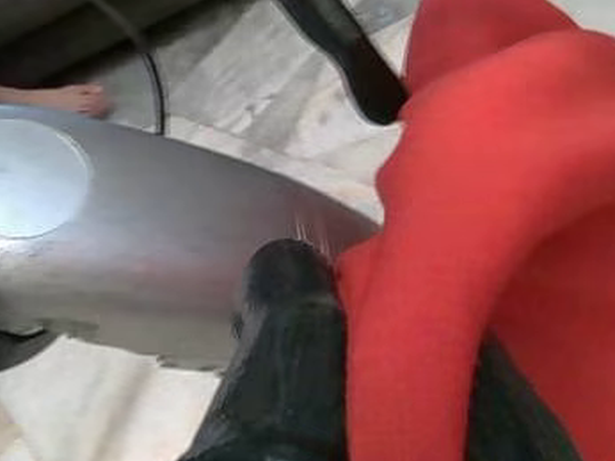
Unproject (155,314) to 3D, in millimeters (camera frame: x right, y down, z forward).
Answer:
(-55, 30, 258)

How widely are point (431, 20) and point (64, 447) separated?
1.073m

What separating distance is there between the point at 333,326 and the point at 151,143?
0.221 metres

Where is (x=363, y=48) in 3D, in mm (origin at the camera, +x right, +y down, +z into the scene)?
(19, -61, 244)

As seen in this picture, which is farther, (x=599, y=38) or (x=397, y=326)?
(x=599, y=38)

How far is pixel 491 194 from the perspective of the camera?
0.076 m

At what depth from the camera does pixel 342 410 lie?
6.1 cm

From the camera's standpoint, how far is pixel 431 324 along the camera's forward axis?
64 mm

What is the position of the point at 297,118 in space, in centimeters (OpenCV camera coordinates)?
(-1.8, -19.6, 126.5)

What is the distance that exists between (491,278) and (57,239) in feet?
0.639

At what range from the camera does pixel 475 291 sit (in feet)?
0.221

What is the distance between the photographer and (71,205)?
24.1 cm

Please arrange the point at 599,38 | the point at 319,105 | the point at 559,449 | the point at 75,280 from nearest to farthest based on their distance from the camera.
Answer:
the point at 559,449
the point at 599,38
the point at 75,280
the point at 319,105

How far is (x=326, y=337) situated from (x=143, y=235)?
7.57 inches

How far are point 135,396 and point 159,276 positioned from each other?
90.9 centimetres

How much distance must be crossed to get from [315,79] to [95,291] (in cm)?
109.9

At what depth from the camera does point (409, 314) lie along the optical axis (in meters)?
0.064

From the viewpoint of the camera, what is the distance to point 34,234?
0.767ft

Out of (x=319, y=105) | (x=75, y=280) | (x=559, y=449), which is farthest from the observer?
(x=319, y=105)

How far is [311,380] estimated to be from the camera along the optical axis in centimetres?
6.2

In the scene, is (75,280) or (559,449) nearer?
(559,449)

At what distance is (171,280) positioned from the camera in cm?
25.4
